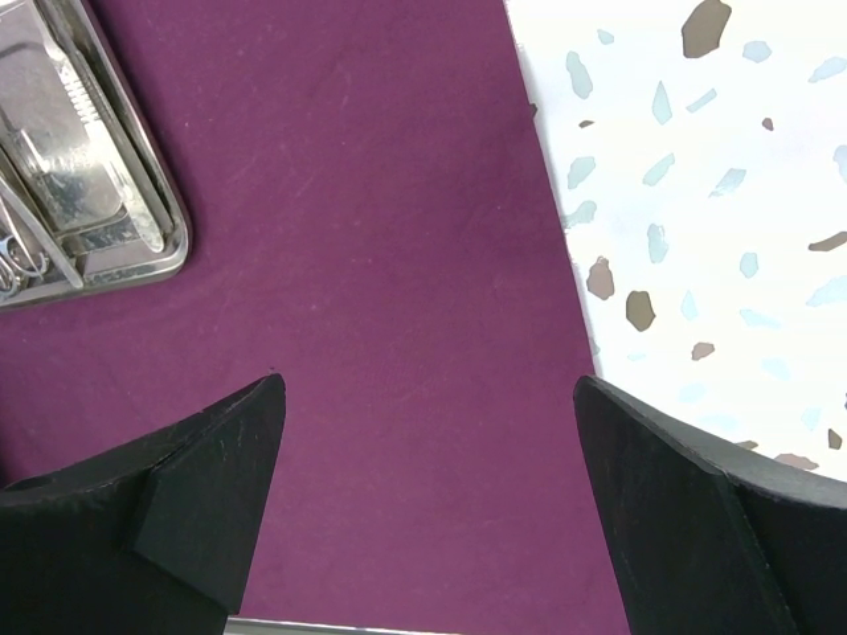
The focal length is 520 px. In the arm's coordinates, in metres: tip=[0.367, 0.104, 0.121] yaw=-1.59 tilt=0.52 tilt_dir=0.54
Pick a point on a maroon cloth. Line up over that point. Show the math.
Maroon cloth: at (348, 142)
Going straight down, the gripper lands at: (499, 267)
Offset right in the image ≈ -0.072 m
Offset up in the image ≈ 0.054 m
Image right, in the arm's axes = (cos(yaw), sin(yaw)) = (cos(-1.59), sin(-1.59)) = (-0.019, -1.000)
Image up, in the arm's axes = (-sin(yaw), cos(yaw)) = (1.000, -0.019)
Move = offset right * image right + offset up * image up = -0.072 * (-0.019, -1.000) + 0.054 * (1.000, -0.019) = (0.055, 0.071) m
Goal = tip + move = (0.367, 0.104) + (0.055, 0.071) = (0.422, 0.175) m
Distance to move = sqrt(0.055^2 + 0.071^2) = 0.090 m
Lined up to begin with (within 0.02 m)? 0.090 >= 0.02, so no
